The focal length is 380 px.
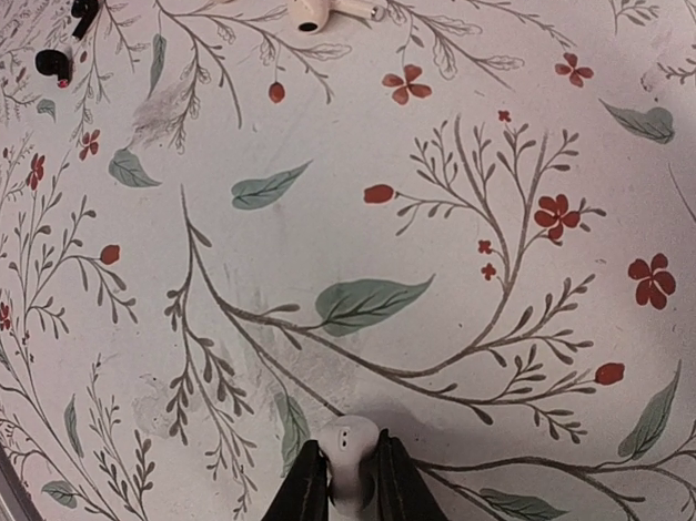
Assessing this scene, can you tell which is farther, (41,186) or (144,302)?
(41,186)

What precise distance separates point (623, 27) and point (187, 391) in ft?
0.64

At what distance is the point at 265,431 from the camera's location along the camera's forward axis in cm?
10.3

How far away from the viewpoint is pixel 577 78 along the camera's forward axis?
0.307 feet

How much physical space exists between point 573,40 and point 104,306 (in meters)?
0.19

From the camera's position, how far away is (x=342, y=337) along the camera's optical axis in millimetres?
101

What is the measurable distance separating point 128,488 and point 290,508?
9.9 centimetres

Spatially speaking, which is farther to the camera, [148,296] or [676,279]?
[148,296]

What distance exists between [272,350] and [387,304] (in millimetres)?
36

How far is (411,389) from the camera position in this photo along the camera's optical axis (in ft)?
0.31

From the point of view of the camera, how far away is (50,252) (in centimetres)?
13.2

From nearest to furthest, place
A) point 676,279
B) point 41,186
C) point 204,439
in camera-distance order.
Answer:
point 676,279 < point 204,439 < point 41,186

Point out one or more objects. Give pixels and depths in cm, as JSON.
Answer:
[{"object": "white earbud", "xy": [348, 451], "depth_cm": 8.3}]

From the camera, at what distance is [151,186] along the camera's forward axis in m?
0.12

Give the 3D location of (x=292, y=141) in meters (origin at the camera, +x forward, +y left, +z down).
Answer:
(0.111, 0.017, -0.036)

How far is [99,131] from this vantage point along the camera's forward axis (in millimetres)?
132

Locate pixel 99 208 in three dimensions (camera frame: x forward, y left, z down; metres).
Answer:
(0.126, 0.098, -0.020)

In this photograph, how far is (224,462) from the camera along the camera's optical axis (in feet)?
0.34
